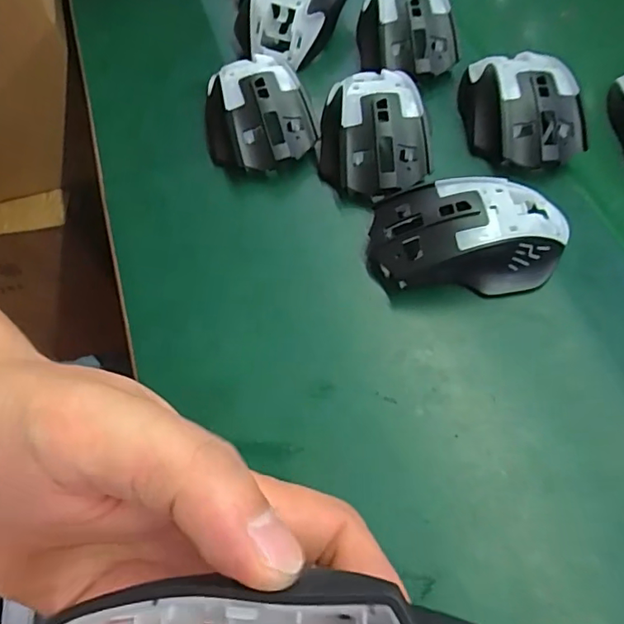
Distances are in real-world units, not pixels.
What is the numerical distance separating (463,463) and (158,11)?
434mm

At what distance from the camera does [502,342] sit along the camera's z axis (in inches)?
11.69

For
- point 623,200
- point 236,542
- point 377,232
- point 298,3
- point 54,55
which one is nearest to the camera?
point 236,542

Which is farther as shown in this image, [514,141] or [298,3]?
[298,3]

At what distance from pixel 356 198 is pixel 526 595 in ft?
0.779

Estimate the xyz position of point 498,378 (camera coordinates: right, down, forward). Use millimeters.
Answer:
(101, 36, 288)

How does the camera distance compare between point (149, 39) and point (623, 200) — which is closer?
point (623, 200)

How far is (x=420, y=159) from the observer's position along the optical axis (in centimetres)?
34.2

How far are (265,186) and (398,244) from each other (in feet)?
0.363

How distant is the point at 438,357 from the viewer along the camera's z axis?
0.972 feet

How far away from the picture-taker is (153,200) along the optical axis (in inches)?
15.02

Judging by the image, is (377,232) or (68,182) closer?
(377,232)

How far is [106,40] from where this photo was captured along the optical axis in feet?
1.460

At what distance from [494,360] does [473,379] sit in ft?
0.054

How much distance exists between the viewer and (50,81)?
539 millimetres

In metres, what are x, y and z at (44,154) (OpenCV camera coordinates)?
(-0.304, -0.179, 0.608)

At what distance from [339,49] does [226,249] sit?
0.203m

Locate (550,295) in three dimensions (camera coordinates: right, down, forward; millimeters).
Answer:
(137, -10, 309)

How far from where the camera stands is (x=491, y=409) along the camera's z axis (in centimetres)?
28.1

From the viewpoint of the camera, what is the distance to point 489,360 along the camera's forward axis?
293 millimetres

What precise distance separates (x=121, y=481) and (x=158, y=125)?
13.49 inches

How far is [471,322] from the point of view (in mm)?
305

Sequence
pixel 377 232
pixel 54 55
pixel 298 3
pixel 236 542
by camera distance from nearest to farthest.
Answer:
pixel 236 542
pixel 377 232
pixel 298 3
pixel 54 55
